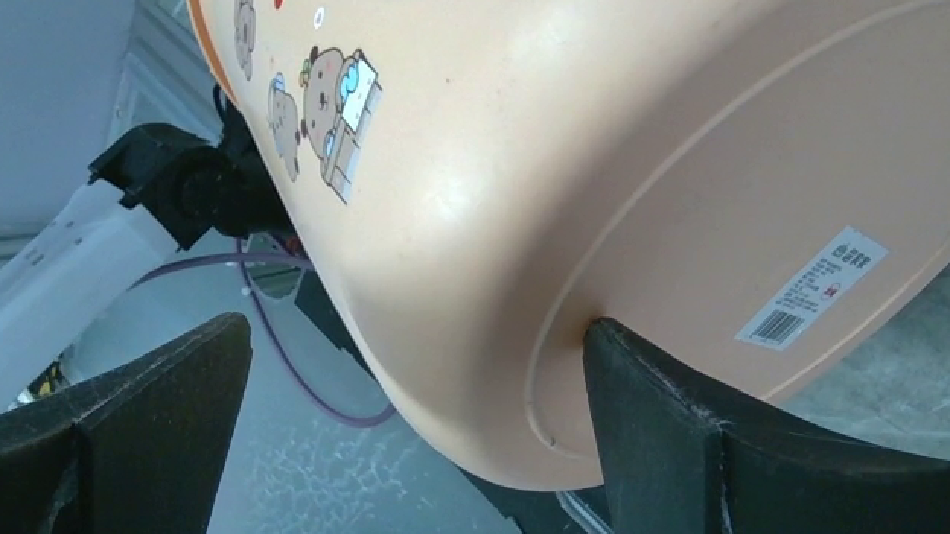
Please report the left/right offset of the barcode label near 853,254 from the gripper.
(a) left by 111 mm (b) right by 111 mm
b
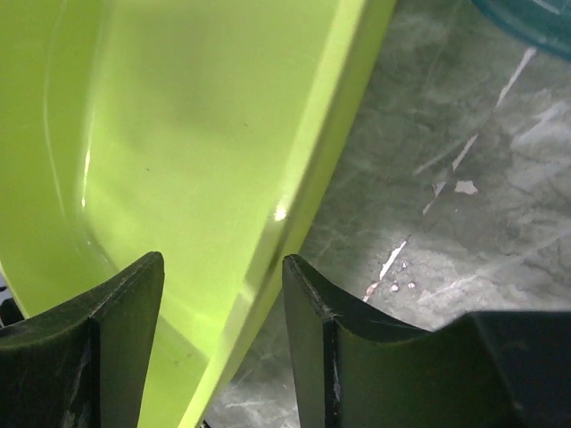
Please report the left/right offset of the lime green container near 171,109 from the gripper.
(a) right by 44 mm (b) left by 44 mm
b
